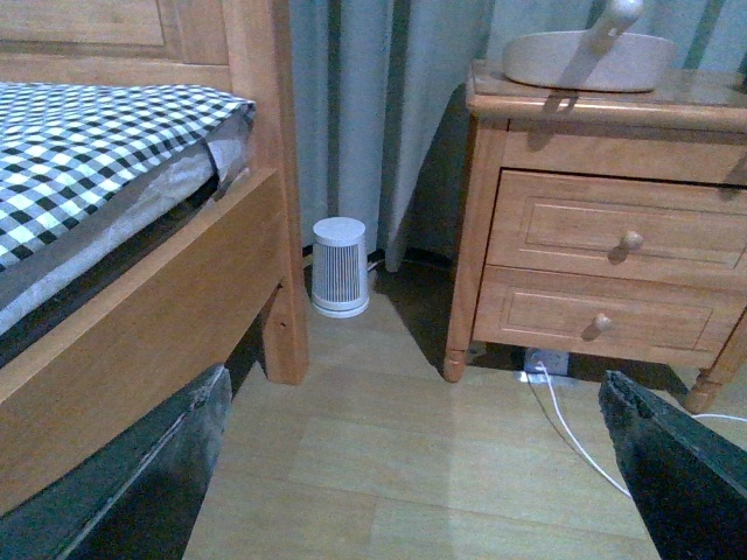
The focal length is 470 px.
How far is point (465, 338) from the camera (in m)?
0.771
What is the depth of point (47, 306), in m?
0.297
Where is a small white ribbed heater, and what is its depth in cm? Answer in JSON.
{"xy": [341, 267], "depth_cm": 94.1}
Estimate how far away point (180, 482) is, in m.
0.081
